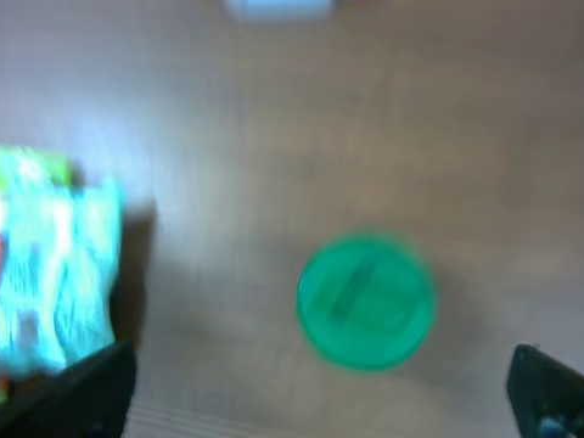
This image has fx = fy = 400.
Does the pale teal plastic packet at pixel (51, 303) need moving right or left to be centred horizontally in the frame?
right
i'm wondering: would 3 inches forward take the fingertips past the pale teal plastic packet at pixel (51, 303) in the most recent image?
No.
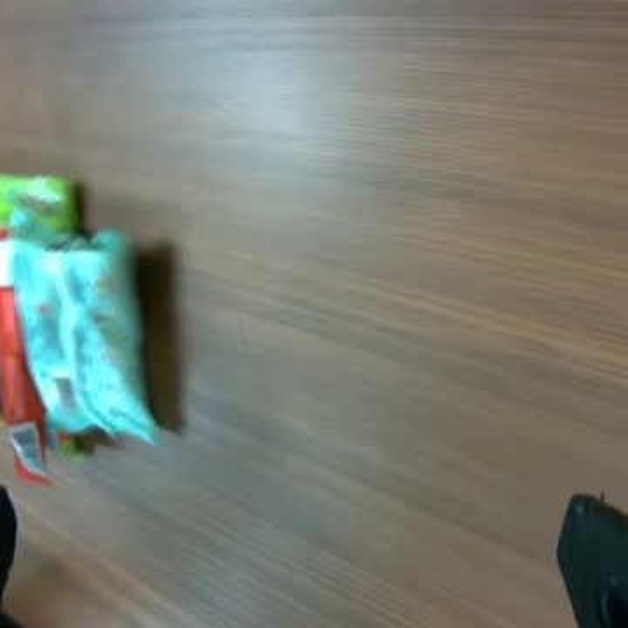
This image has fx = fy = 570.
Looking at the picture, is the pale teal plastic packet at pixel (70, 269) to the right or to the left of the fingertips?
left
